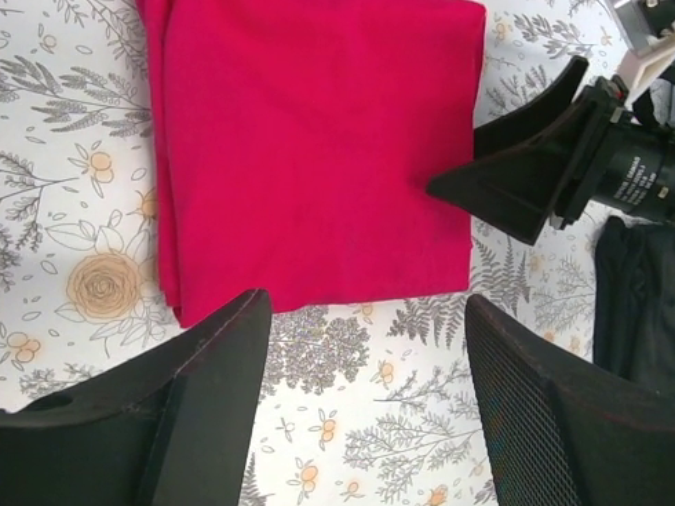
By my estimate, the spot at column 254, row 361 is 13 centimeters from the camera.
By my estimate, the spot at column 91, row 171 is 31 centimeters from the camera.
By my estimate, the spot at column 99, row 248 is 32 centimeters from the camera.
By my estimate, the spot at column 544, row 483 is 8 centimeters from the camera.
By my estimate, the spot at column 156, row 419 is 7 centimeters from the camera.
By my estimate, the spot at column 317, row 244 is 35 centimeters from the camera.
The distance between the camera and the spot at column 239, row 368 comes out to 12 centimeters.
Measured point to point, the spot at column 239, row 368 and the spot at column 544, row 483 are 7 centimeters apart.
